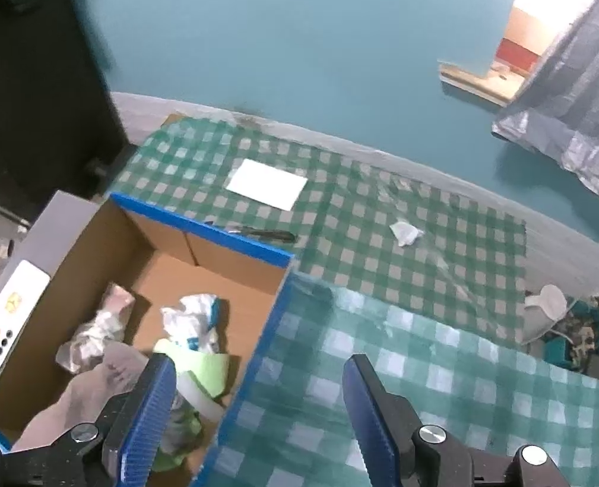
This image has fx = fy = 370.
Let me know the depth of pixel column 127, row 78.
1030 millimetres.

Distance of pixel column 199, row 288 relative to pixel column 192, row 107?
822 millimetres.

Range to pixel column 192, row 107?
1070 millimetres.

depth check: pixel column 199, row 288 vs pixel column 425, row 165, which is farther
Pixel column 425, row 165.

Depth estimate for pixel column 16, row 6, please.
574 millimetres.

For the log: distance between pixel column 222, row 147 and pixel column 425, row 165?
582 millimetres.

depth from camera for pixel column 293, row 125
1015 millimetres.

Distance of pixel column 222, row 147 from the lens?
1035 millimetres.

